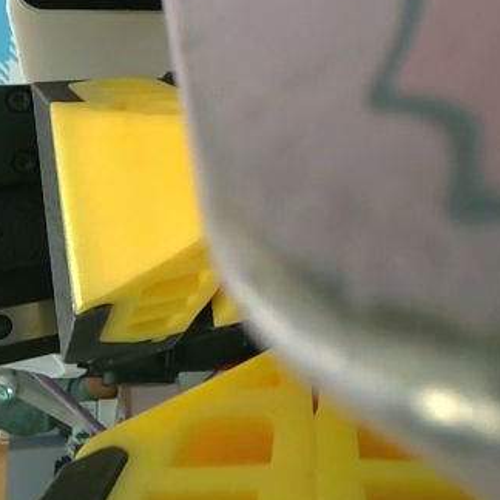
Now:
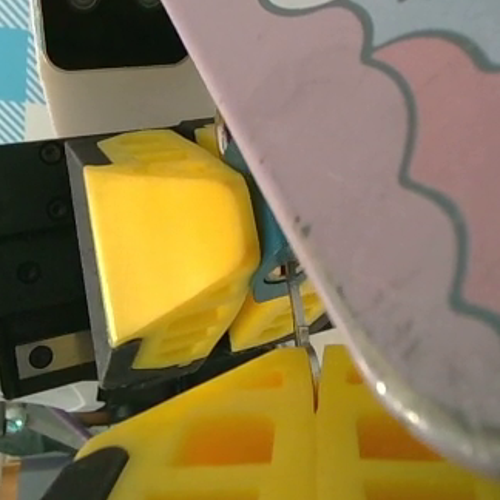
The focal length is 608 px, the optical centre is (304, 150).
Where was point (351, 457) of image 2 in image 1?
on the gripper
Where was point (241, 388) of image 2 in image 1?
on the gripper
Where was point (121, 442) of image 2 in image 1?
on the gripper
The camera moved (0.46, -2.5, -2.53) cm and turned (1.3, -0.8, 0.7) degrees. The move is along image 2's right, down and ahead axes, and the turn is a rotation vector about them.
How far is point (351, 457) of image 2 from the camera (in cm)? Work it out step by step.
Match in image 1: it moves with the camera, so can't triangulate
Depth by eye ≈ 6.2 cm
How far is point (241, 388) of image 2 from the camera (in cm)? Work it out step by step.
Match in image 1: it moves with the camera, so can't triangulate
Depth by eye ≈ 7.7 cm
